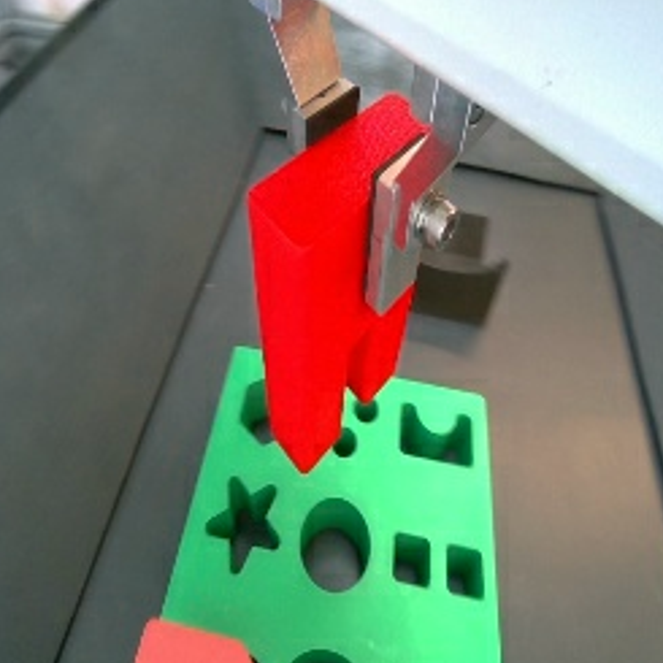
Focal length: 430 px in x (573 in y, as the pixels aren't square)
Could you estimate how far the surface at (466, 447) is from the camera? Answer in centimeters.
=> 37.0 cm
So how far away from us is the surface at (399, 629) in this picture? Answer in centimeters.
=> 28.7 cm
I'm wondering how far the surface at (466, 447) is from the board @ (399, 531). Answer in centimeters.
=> 9.2 cm
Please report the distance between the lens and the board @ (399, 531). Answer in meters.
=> 0.319 m
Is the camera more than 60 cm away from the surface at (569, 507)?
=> Nope
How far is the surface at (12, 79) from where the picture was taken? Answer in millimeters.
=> 379 mm
